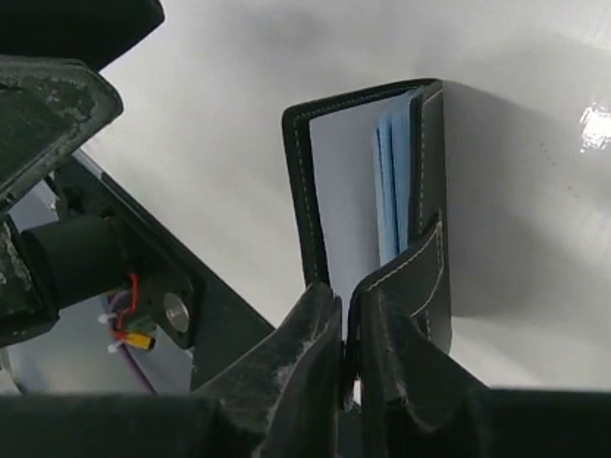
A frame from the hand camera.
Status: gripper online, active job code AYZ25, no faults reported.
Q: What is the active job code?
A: The active job code is AYZ25.
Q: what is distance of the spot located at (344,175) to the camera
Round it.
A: 7 inches
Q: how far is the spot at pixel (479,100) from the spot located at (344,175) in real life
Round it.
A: 3 inches
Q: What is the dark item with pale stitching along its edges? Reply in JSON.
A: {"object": "wallet"}
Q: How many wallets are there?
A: There is one wallet.
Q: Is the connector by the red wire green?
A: No, it's yellow-orange.
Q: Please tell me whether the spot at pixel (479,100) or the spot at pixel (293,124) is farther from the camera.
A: the spot at pixel (479,100)
